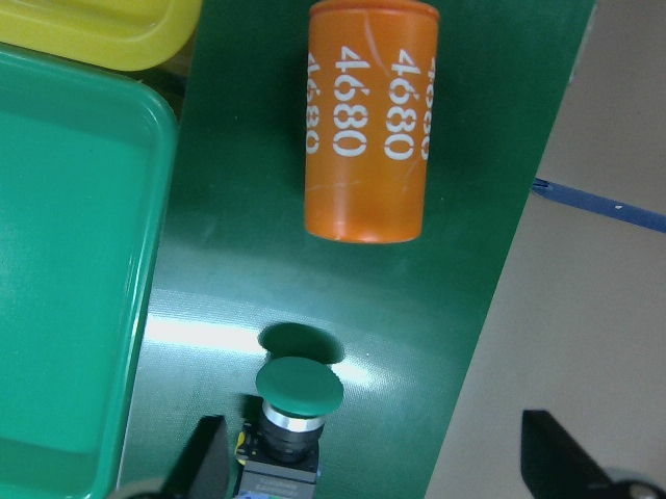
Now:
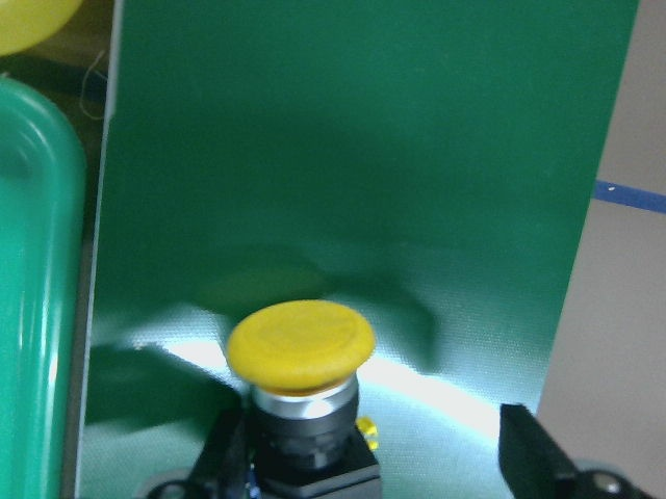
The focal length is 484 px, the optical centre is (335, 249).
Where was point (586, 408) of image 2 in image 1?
[580, 406]
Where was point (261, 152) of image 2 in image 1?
[272, 140]
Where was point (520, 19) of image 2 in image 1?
[470, 60]
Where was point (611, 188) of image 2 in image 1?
[618, 207]
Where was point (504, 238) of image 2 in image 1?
[448, 221]
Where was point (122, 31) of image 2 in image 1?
[196, 61]
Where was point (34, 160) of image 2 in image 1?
[151, 136]
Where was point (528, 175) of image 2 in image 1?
[471, 175]
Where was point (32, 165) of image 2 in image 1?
[151, 139]
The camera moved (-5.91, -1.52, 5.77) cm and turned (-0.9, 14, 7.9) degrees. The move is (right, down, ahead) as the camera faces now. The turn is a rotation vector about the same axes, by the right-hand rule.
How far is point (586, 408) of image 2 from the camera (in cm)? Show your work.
In image 1: (580, 406)
Lens distortion: small
With the camera's turn undone = (580, 406) rotated by (0.9, -14, -7.9) degrees = (461, 360)
Shift in x = 461 - 586 = -125 px
Pixels from centre = 461 - 335 = 126 px
Depth = (focal length * move right - pixels from centre * move ahead) / shift = (484 * (-5.91) - 126 * 5.77) / (-125) = (-2860.44 - 727.02) / (-125) = -3587.46 / (-125) = 28.7 cm
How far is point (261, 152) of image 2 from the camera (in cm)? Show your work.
In image 1: (272, 140)
Lens distortion: small
With the camera's turn undone = (272, 140) rotated by (0.9, -14, -7.9) degrees = (129, 143)
Shift in x = 129 - 261 = -132 px
Pixels from centre = 129 - 335 = -206 px
Depth = (focal length * move right - pixels from centre * move ahead) / shift = (484 * (-5.91) - (-206) * 5.77) / (-132) = (-2860.44 - (-1188.62)) / (-132) = -1671.82 / (-132) = 12.7 cm
